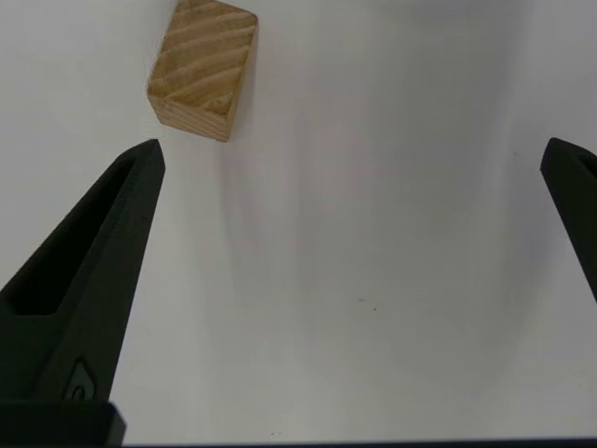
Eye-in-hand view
Edge to edge, the triangular block spans 0.027m.
In the real world, the longest dimension of the triangular block is about 0.045m.
From the viewpoint of this photo, the triangular block is 0.155m away.
